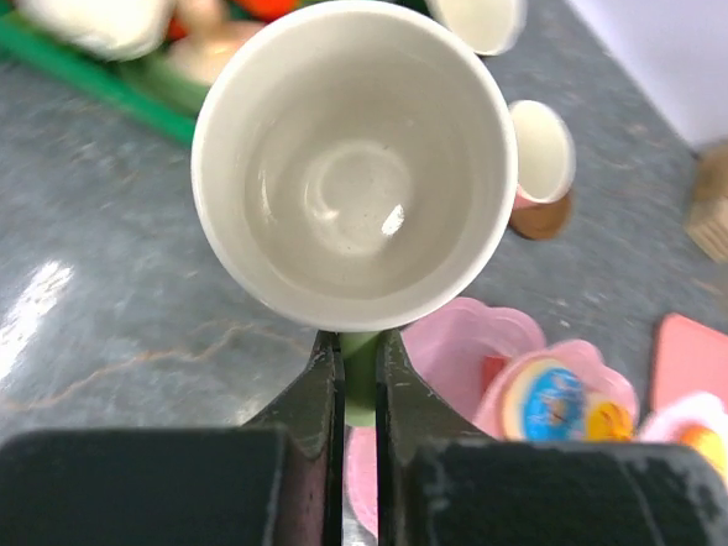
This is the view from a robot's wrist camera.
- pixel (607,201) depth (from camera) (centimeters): 59.7
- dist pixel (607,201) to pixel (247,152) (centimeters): 57.6
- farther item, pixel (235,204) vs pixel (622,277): pixel (622,277)
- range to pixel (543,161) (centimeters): 39.6
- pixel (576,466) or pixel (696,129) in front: pixel (576,466)
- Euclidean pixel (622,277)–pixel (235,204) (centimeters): 59.6
